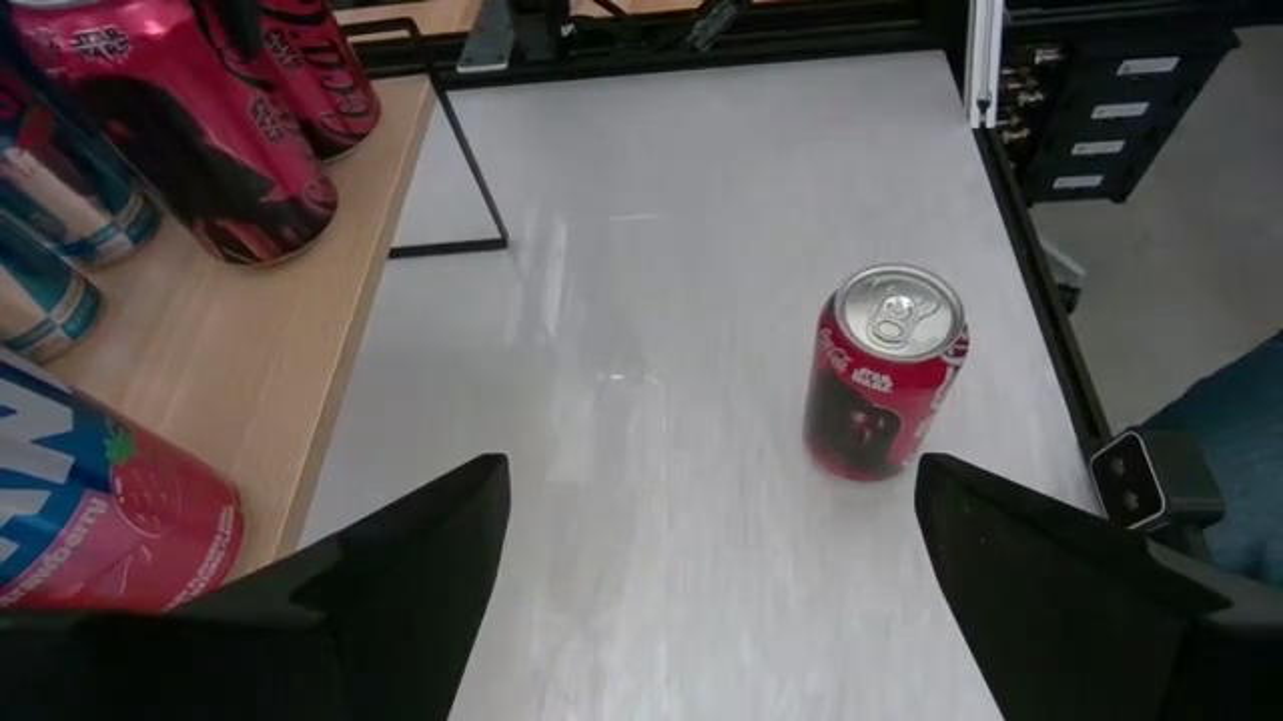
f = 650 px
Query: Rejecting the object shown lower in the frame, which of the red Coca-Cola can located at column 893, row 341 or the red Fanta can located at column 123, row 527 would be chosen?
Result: the red Coca-Cola can
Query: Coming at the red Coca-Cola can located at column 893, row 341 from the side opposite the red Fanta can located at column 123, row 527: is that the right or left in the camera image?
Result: right
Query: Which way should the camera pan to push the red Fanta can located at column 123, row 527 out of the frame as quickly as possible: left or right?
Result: right
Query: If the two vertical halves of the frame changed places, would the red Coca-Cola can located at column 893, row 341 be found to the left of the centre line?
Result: yes
